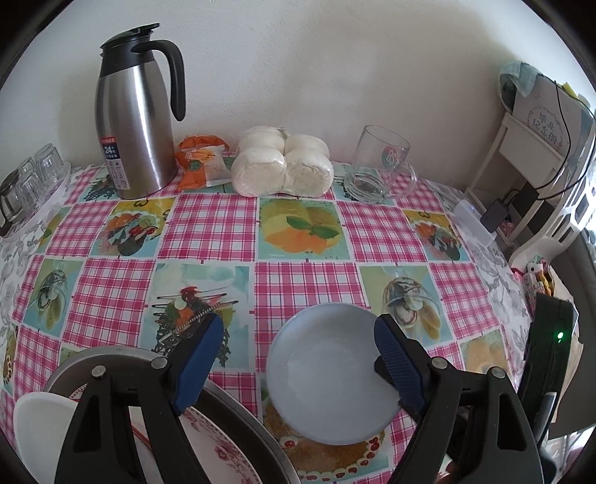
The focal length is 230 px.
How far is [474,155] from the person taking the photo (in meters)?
0.451

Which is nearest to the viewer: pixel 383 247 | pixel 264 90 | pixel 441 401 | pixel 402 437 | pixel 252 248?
pixel 441 401

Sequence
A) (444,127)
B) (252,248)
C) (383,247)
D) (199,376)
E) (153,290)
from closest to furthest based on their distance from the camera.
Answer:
1. (199,376)
2. (153,290)
3. (252,248)
4. (383,247)
5. (444,127)

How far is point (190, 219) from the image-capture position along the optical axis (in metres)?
0.285

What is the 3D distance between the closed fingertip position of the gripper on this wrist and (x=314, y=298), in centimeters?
11.5

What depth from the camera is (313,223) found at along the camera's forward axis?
0.310m

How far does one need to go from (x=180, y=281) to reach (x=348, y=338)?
18.3 centimetres

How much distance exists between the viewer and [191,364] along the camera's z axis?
71mm

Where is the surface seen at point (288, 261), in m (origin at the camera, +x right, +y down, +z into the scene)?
(-0.010, 0.007, 0.267)

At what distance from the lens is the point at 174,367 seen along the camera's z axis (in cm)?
6.6

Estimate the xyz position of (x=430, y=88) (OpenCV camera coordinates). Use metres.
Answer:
(0.286, -0.360, 0.327)

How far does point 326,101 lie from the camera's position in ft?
1.215

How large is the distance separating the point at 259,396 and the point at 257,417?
0.067 feet

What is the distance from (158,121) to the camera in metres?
0.247

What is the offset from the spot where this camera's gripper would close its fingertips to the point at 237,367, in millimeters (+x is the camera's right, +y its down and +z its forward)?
(-54, 68, 58)

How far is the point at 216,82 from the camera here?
31.3 cm

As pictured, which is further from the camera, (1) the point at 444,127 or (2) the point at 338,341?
(1) the point at 444,127

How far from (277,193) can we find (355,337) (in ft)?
0.802

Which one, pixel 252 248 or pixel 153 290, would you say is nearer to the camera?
pixel 153 290

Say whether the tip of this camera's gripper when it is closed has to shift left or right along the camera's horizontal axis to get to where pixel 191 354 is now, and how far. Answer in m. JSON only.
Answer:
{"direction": "left", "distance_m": 0.040}

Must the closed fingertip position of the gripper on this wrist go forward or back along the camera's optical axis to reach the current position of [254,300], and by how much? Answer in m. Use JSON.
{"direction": "forward", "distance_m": 0.102}

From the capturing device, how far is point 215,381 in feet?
0.575

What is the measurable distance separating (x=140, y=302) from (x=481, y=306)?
46.8 cm

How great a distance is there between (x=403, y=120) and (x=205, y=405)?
0.568 m

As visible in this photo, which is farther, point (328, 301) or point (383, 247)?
point (383, 247)

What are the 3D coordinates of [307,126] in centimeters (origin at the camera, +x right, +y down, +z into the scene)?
(2.0, -26.4, 41.0)

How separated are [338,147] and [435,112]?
0.836 ft
